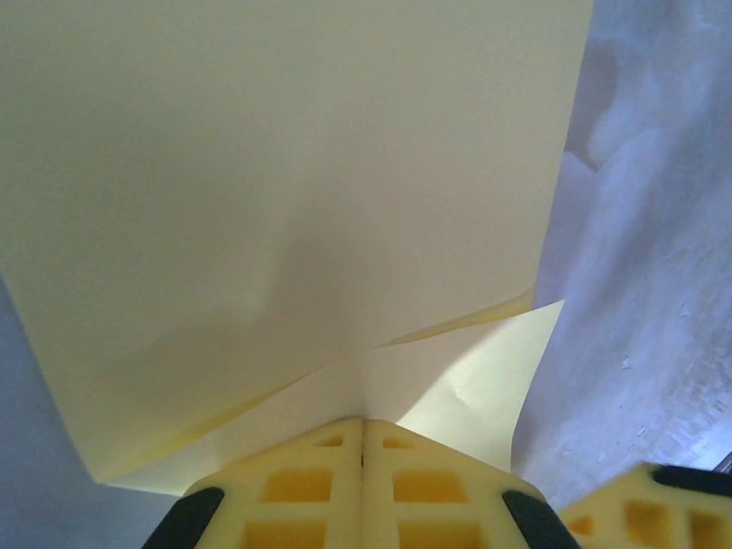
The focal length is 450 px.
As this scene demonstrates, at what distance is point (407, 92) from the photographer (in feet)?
0.24

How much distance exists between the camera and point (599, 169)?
117 mm

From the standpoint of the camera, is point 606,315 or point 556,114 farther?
point 606,315

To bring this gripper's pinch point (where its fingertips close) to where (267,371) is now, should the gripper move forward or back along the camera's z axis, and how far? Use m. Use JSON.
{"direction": "back", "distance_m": 0.019}

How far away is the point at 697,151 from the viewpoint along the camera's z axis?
151 millimetres

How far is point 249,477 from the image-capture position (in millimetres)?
67

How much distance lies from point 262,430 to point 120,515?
24 mm

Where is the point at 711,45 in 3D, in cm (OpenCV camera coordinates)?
(10.3, -6.8, 13.0)

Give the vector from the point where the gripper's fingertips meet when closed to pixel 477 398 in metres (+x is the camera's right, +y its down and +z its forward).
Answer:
(0.030, -0.003, 0.024)

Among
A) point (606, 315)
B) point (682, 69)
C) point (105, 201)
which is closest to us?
point (105, 201)

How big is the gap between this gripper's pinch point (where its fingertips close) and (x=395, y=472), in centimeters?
2.5

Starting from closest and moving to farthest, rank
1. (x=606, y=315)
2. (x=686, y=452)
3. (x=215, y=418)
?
(x=215, y=418) → (x=606, y=315) → (x=686, y=452)

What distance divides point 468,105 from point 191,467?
0.08m

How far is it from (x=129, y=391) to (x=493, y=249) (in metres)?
0.08

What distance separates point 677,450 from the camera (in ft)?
1.04

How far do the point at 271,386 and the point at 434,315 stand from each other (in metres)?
0.04

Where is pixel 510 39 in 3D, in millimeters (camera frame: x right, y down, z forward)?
(28, -44, 81)

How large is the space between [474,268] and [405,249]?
0.02 m

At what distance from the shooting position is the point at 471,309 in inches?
4.03

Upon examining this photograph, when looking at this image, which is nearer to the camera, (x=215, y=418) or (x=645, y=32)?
(x=215, y=418)

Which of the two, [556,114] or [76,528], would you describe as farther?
[556,114]

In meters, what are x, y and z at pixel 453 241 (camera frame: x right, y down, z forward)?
(0.019, -0.007, 0.091)

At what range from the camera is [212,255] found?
0.205 feet

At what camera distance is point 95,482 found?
0.06m

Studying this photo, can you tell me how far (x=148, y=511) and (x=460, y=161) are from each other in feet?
0.26

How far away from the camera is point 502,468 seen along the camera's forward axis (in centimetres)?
14.3

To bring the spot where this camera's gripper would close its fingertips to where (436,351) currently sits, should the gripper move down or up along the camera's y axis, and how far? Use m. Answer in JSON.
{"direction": "up", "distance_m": 0.018}
